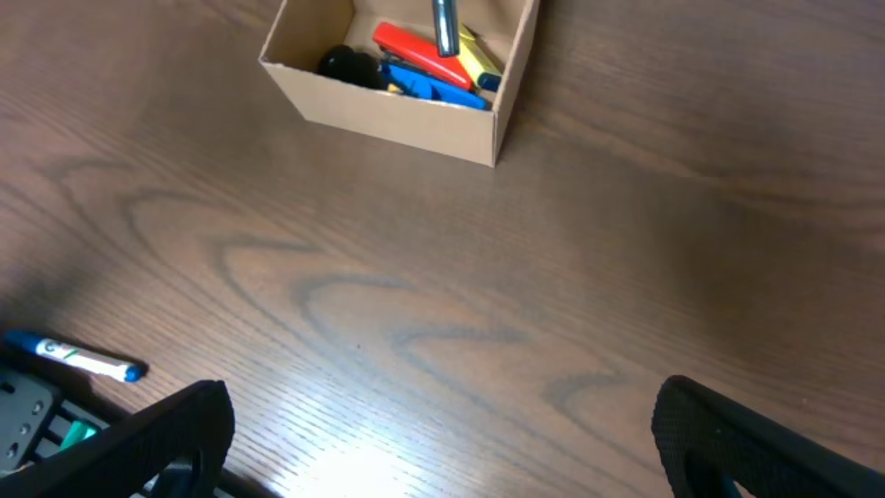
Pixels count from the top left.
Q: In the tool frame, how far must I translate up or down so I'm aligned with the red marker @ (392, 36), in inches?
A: 3.0 inches up.
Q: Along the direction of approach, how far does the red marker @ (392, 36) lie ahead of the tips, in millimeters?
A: Around 373 millimeters.
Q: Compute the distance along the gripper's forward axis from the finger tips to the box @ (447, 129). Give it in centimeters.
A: Around 29.5 centimeters.
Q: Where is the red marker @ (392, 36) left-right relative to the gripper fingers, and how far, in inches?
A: 1.8 inches to the left.
